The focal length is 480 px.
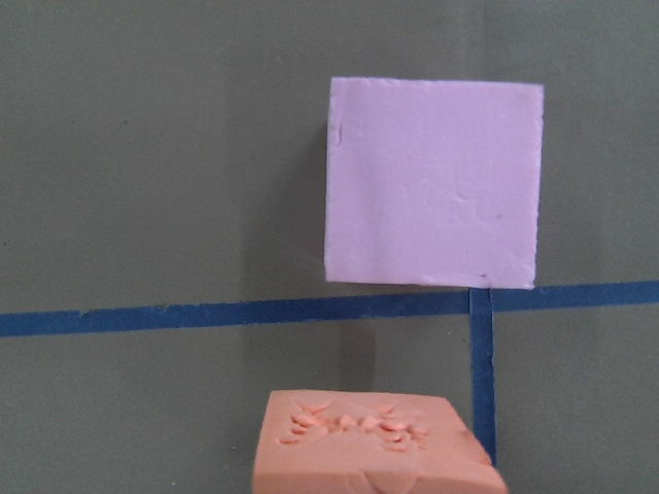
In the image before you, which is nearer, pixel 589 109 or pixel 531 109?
pixel 531 109

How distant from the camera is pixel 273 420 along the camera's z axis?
0.14m

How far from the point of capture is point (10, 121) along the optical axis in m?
0.19

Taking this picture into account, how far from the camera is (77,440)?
0.20 meters

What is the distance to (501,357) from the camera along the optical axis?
0.20 metres

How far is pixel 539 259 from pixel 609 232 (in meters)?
0.03

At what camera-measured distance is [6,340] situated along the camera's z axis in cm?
19.7

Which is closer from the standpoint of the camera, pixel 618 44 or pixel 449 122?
pixel 449 122

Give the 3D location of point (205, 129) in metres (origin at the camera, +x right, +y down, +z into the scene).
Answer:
(-0.050, -0.049, 0.193)

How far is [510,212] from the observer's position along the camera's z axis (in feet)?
0.46

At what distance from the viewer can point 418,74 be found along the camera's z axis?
0.636 feet

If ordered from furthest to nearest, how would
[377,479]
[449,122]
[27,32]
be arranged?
[27,32] → [449,122] → [377,479]

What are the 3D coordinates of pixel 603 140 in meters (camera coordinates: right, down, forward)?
(0.113, -0.045, 0.197)

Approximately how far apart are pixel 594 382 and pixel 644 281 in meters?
0.05

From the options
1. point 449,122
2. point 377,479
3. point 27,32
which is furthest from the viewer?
point 27,32

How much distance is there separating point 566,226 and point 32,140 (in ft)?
0.73

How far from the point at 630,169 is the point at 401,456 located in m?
0.16

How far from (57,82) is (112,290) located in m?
0.09

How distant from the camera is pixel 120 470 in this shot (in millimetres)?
201

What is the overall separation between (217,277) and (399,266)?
0.288 feet

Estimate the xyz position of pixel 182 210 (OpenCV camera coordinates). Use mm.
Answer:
(-60, -16, 195)

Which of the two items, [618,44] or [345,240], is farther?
[618,44]

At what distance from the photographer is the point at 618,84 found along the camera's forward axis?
196 mm
